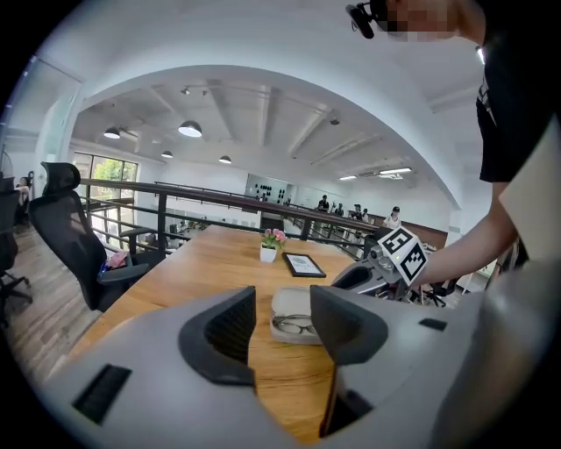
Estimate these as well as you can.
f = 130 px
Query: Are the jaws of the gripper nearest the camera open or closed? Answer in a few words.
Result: They are open.
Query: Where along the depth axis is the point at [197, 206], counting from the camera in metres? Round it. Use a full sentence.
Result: The point at [197, 206] appears at a camera distance of 5.6m.
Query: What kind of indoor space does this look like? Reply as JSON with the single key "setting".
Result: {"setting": "office"}
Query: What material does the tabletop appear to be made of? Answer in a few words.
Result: Wood
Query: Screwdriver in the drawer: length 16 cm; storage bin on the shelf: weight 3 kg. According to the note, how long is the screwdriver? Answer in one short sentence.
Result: The screwdriver is 16 cm long.
